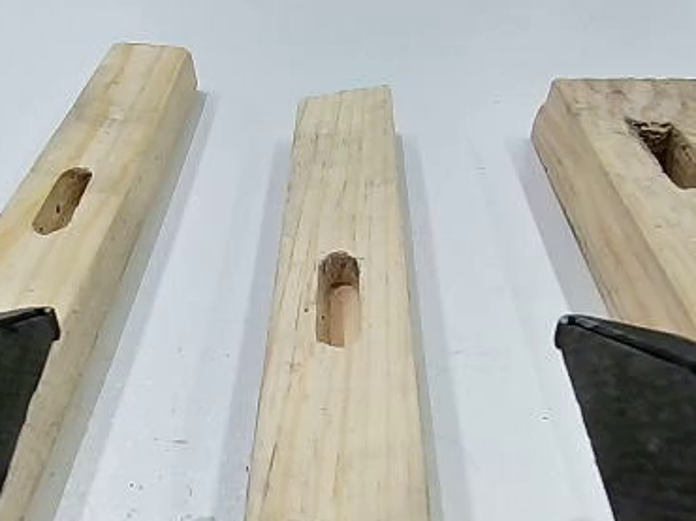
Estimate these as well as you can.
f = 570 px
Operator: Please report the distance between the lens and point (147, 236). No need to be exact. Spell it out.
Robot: nineteen centimetres
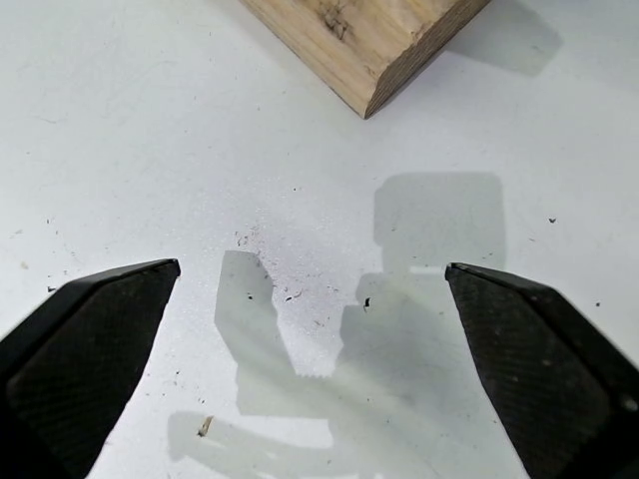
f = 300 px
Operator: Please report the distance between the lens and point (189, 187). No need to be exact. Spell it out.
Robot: twelve centimetres
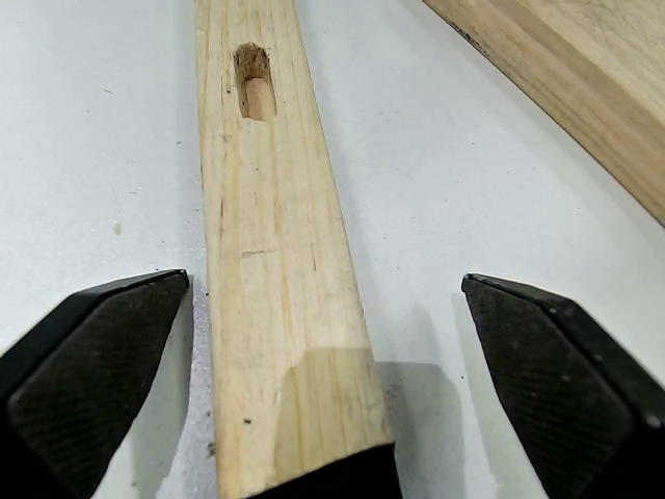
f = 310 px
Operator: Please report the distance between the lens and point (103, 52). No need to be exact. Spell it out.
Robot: twelve centimetres
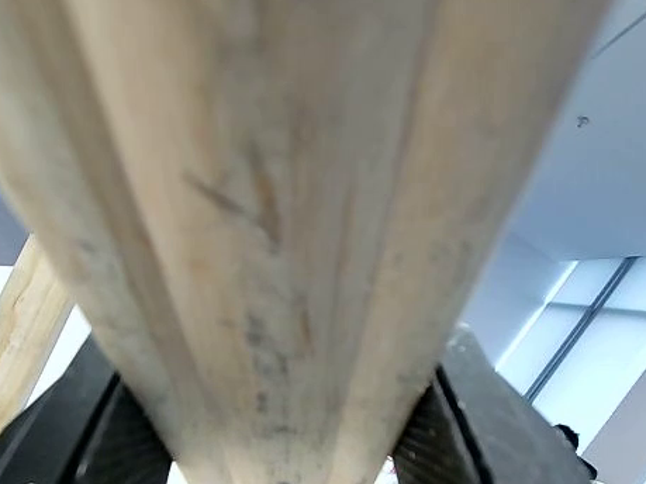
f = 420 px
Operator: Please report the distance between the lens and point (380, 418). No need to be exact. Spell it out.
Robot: six centimetres
